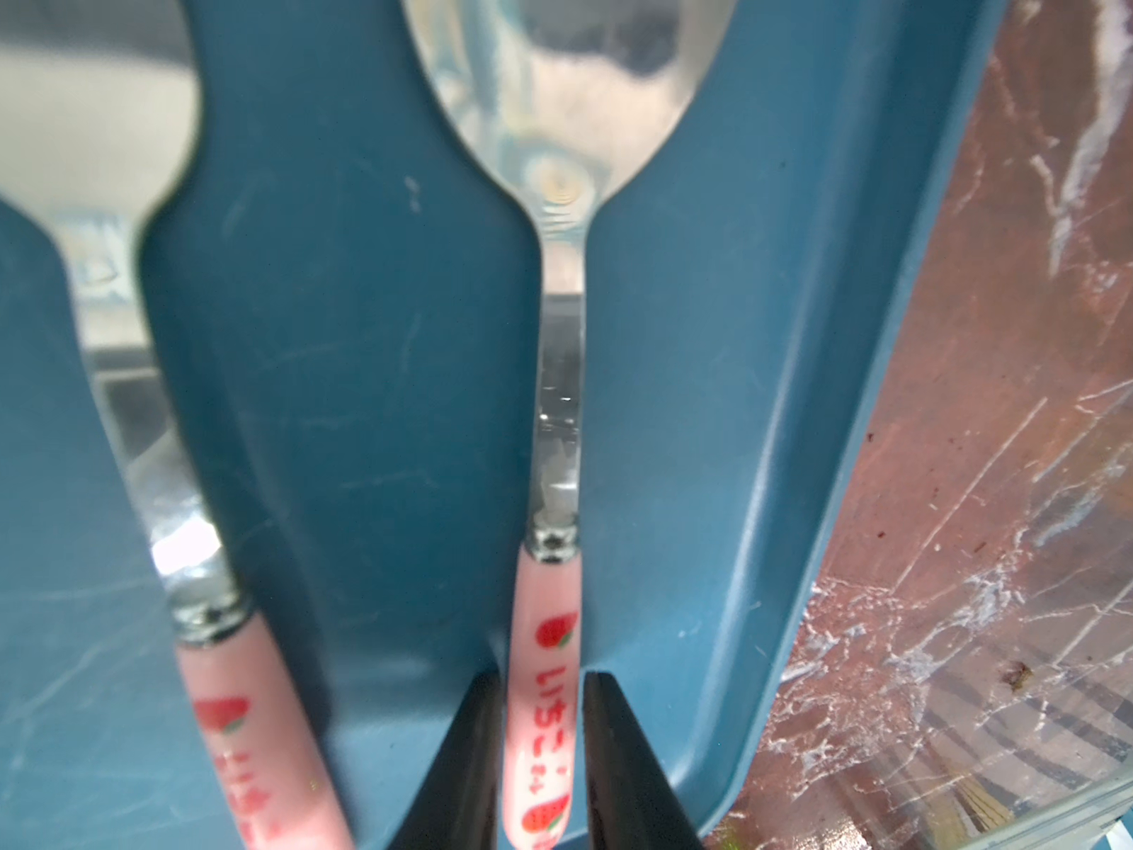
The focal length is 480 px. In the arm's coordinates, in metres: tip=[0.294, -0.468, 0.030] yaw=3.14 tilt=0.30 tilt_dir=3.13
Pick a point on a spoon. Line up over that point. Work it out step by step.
Spoon: pixel (563, 83)
Going straight down, the gripper lands at: (541, 693)
Gap right in the picture ≈ 0.004 m
Gap up in the picture ≈ 0.096 m
Picture right, in the arm's axes = (cos(yaw), sin(yaw)) = (cos(3.14), sin(3.14)) = (-1.000, 0.002)
Picture up, in the arm's axes = (-sin(yaw), cos(yaw)) = (-0.002, -1.000)
Move = gap right * picture right + gap up * picture up = 0.004 * (-1.000, 0.002) + 0.096 * (-0.002, -1.000) = (-0.004, -0.096) m
New position = tip + move = (0.294, -0.468) + (-0.004, -0.096) = (0.290, -0.564) m
Distance to move = sqrt((-0.004)^2 + (-0.096)^2) = 0.096 m
Lined up before moving (within 0.02 m)? 0.096 >= 0.02, so no
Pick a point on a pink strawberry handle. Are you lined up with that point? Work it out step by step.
Pink strawberry handle: pixel (251, 718)
Going straight down, the gripper lands at: (541, 693)
Gap right in the picture ≈ -0.045 m
Gap up in the picture ≈ 0.023 m, ignoring height (the point only appears below the landing spot because of the viewpoint)
Picture right, in the arm's axes = (cos(yaw), sin(yaw)) = (cos(3.14), sin(3.14)) = (-1.000, 0.002)
Picture up, in the arm's axes = (-sin(yaw), cos(yaw)) = (-0.002, -1.000)
Move = gap right * picture right + gap up * picture up = -0.045 * (-1.000, 0.002) + 0.023 * (-0.002, -1.000) = (0.045, -0.023) m
New position = tip + move = (0.294, -0.468) + (0.045, -0.023) = (0.339, -0.491) m
Distance to move = sqrt(0.045^2 + (-0.023)^2) = 0.051 m
Lined up (within 0.02 m)? 0.051 >= 0.02, so no
